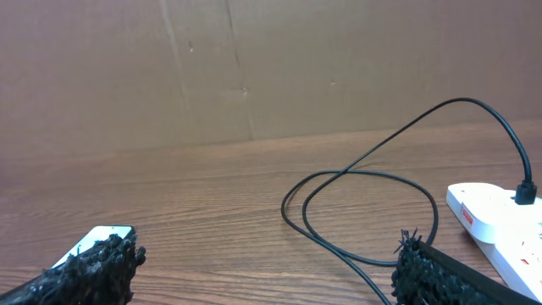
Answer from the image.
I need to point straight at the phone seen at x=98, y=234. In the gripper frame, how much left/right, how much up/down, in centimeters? The in-plane displacement from the gripper axis to the phone seen at x=98, y=234 amounts to 25.6 centimeters to the left and 21.1 centimeters down.
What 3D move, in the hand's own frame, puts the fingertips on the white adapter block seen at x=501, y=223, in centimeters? Shift 21.9 centimeters to the right, 9.7 centimeters down and 13.5 centimeters forward.
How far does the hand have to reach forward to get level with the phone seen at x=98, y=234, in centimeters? Looks like 24.6 centimeters.
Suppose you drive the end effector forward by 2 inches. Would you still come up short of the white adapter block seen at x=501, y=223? Yes
